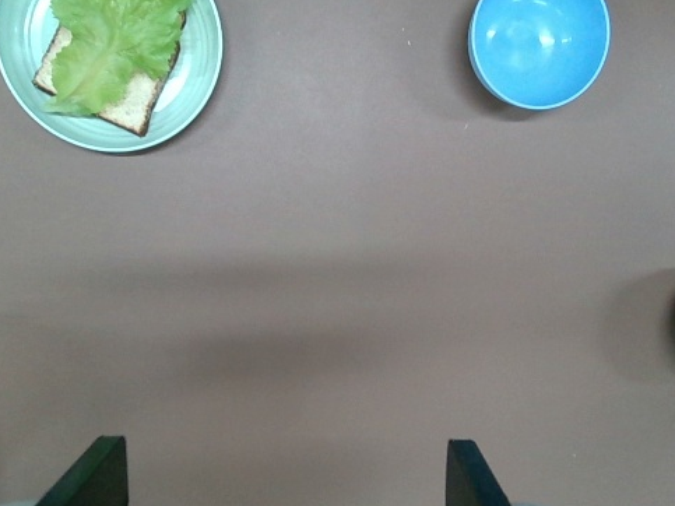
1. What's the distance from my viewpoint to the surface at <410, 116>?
54.4 cm
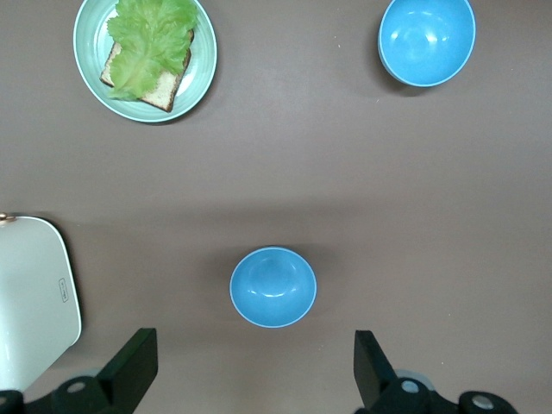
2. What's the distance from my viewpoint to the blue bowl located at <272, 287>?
56.4 cm
